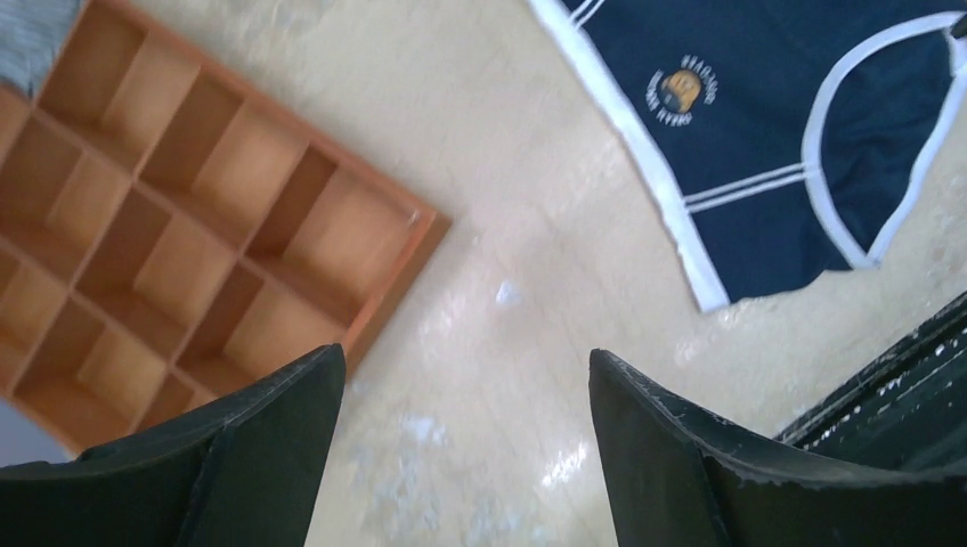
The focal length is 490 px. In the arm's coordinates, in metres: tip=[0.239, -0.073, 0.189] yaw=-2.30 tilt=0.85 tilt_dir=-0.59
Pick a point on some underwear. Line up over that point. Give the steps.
Underwear: at (777, 103)
Spot straight below the gripper: (518, 313)
Error right in the image ≈ 0.158 m
Error up in the image ≈ 0.131 m
Image right, in the arm's axes = (cos(yaw), sin(yaw)) = (cos(-2.30), sin(-2.30)) = (-0.666, -0.746)
Image up, in the arm's axes = (-sin(yaw), cos(yaw)) = (0.746, -0.666)
Move = error right * image right + error up * image up = 0.158 * (-0.666, -0.746) + 0.131 * (0.746, -0.666) = (-0.008, -0.205) m
Goal = tip + move = (0.239, -0.073) + (-0.008, -0.205) = (0.231, -0.278) m
Distance to move = sqrt((-0.008)^2 + (-0.205)^2) = 0.205 m
Already lined up (within 0.02 m)? 0.205 >= 0.02, so no
